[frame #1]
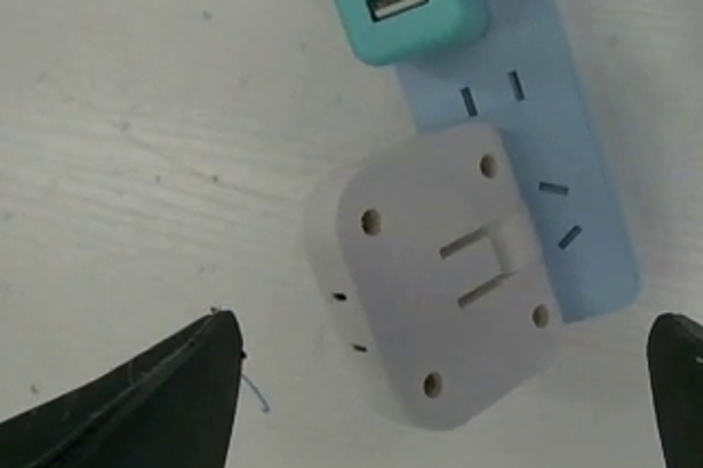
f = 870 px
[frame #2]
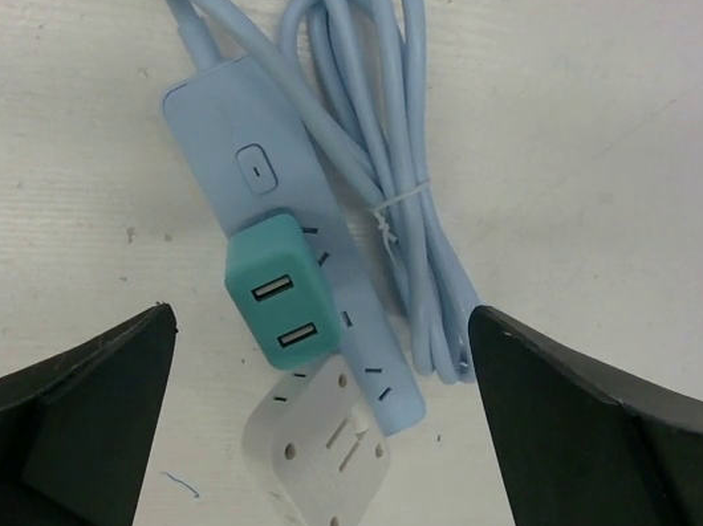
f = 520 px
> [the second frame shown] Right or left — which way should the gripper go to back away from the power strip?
right
